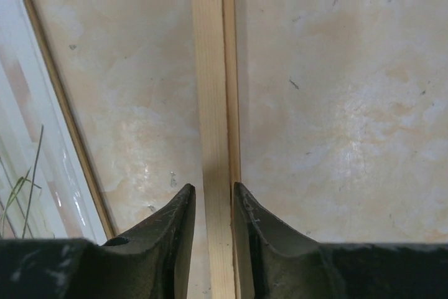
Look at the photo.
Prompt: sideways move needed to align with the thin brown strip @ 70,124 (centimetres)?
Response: Left 8.8 cm

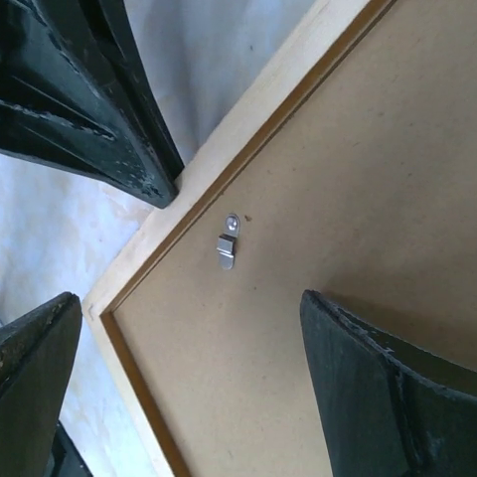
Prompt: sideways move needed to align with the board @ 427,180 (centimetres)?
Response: Right 6.9 cm

